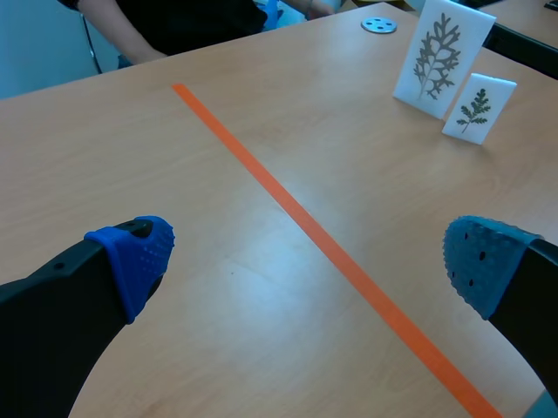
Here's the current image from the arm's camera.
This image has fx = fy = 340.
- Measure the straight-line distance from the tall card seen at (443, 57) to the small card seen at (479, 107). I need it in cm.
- Approx. 8.9 centimetres.
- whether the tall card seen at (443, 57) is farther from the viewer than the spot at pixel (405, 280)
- Yes.
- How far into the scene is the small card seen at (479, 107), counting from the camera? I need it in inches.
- Approx. 18.1 inches.
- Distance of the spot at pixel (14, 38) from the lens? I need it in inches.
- Approx. 33.2 inches.
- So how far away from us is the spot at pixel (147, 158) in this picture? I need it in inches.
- Approx. 17.4 inches.
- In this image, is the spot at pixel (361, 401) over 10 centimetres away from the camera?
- Yes.
